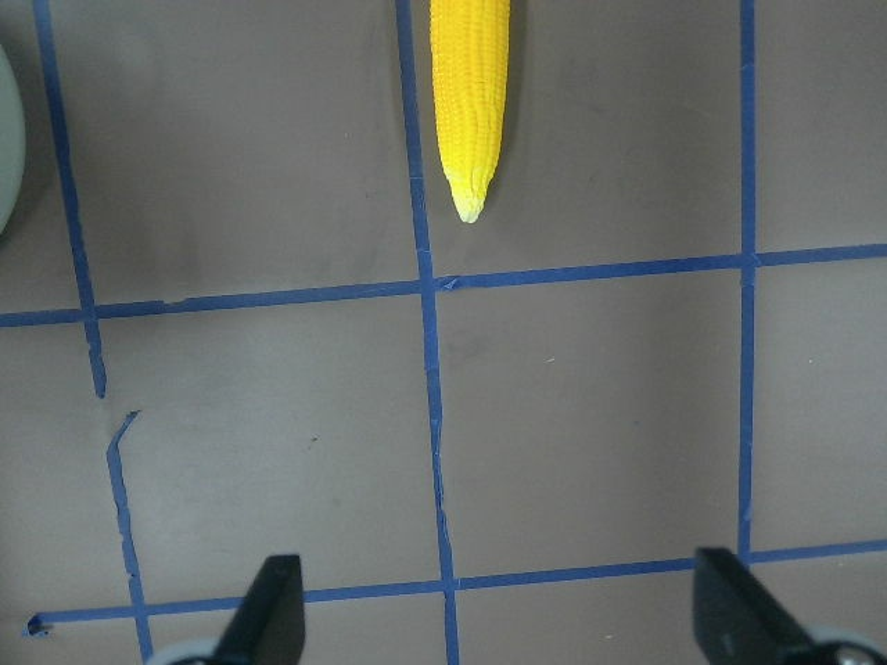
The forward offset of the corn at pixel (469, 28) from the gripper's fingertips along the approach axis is 0.255 m.
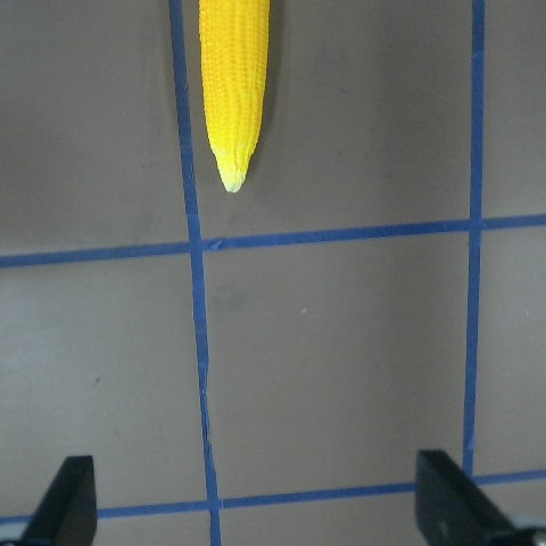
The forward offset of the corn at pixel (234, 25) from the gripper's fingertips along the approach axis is 0.224 m.
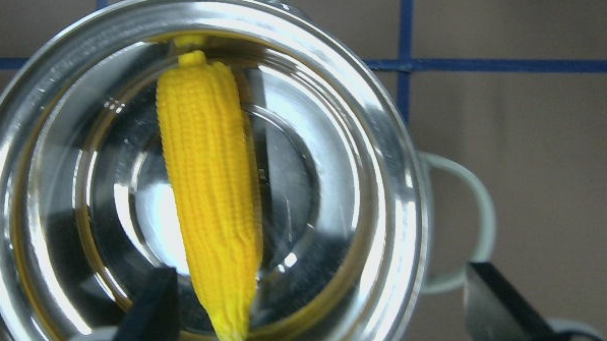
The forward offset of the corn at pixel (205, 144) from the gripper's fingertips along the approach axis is 0.116 m.
